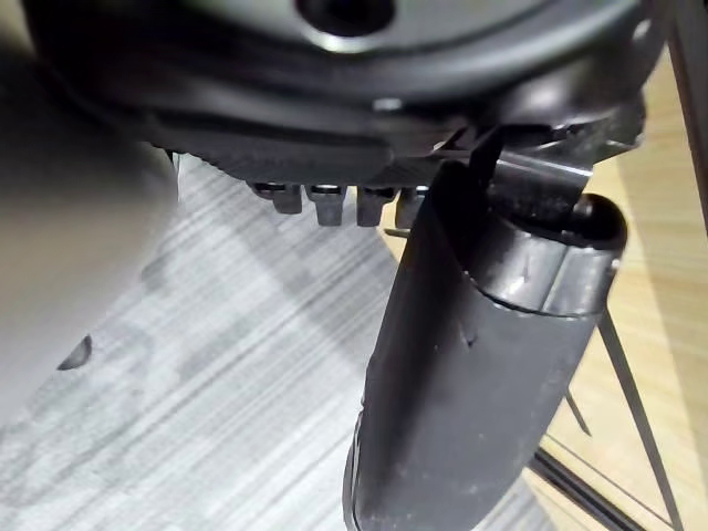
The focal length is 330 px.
How far does the camera sit from point <664, 320>, in cm? Answer in JSON. Answer: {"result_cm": 20.9}
depth from camera for point <233, 284>
(Unit: cm) Answer in JSON. Answer: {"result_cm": 61.8}
Give me the depth of point <190, 344>. (Unit: cm) Answer in JSON. Answer: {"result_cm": 61.7}
between point <174, 367> and point <437, 460> which is further from camera
Answer in JSON. Answer: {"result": "point <174, 367>"}
Point <416, 498>: less than 10 centimetres from camera? Answer in JSON. Answer: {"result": true}
What's the as-the-crow-flies distance from point <190, 344> to point <174, 367>, in cm? Answer in JSON. Answer: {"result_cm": 5.2}
I'd like the distance from the camera to point <551, 147>. (Unit: cm) Answer in JSON. Answer: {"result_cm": 5.0}
